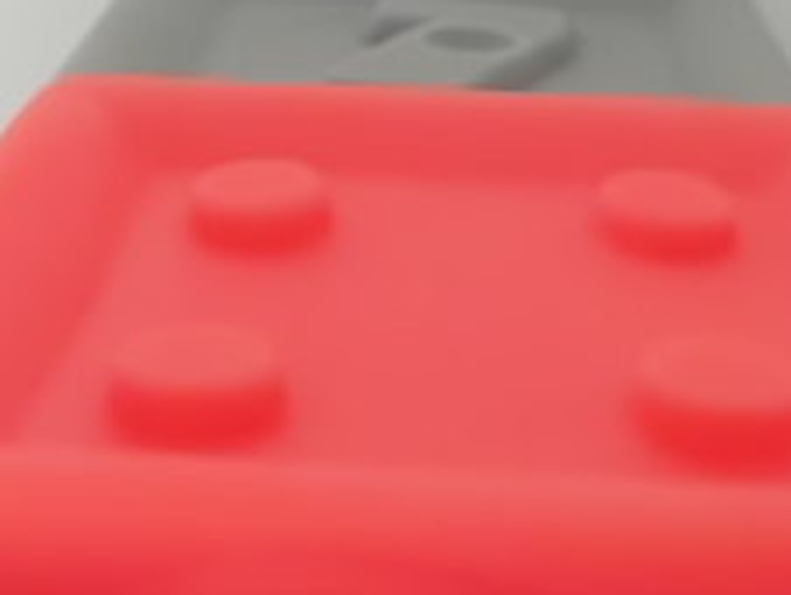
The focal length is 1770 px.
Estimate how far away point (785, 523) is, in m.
0.068
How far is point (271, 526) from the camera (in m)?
0.068
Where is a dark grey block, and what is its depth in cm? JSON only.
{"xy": [204, 5], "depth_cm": 15.4}
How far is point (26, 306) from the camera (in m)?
0.084
